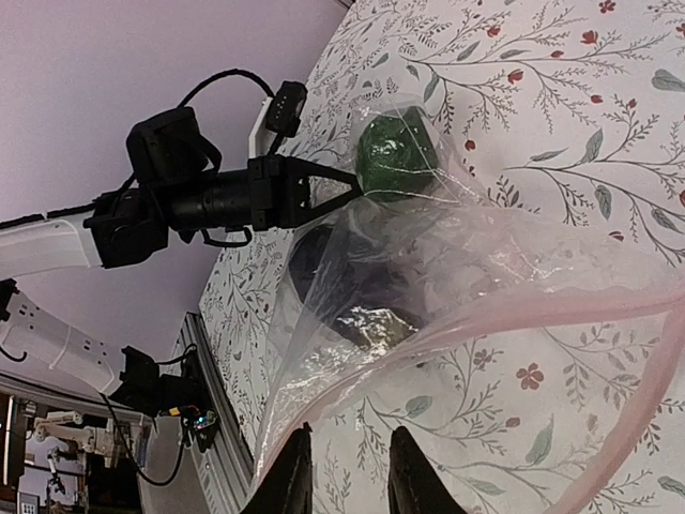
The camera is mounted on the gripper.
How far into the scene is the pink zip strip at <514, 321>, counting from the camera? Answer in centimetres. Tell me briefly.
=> 20.7 cm from the camera.
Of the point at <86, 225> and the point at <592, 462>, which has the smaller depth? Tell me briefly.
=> the point at <592, 462>
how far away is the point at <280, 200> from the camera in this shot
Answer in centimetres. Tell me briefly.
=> The depth is 32.7 cm.
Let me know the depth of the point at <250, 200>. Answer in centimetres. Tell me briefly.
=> Approximately 30.4 cm.
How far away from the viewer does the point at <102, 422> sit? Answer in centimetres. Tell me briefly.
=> I'd estimate 107.0 cm.
